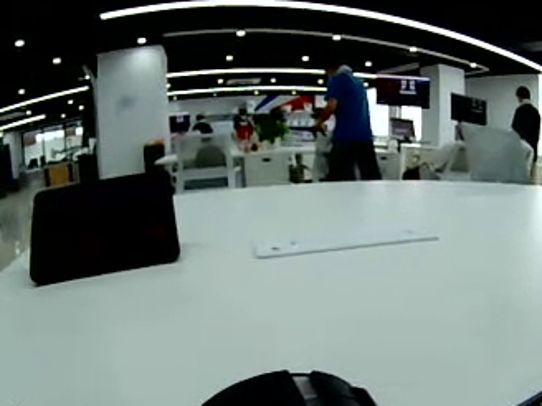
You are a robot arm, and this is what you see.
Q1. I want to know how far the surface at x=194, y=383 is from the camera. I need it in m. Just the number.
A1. 0.222

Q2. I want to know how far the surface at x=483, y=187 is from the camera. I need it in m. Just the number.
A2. 1.120

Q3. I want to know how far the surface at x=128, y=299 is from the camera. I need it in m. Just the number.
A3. 0.358

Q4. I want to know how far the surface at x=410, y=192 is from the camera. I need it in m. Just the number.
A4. 0.956

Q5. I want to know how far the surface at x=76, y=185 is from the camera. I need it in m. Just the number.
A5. 0.475

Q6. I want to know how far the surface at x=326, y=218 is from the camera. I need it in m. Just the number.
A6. 0.660

